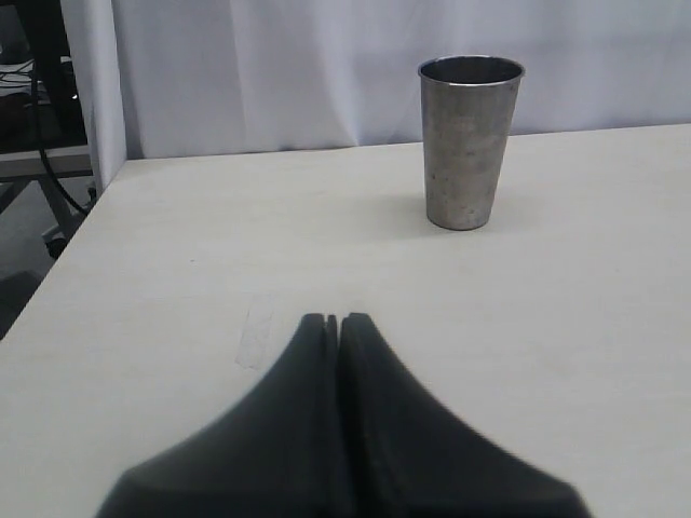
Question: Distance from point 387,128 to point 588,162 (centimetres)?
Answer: 24.1

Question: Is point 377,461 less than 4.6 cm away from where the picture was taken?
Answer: No

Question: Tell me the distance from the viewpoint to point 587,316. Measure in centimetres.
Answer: 39.2

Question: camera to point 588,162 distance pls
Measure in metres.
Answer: 0.607

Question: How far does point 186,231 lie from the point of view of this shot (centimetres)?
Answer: 52.6

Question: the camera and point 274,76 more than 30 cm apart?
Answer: Yes

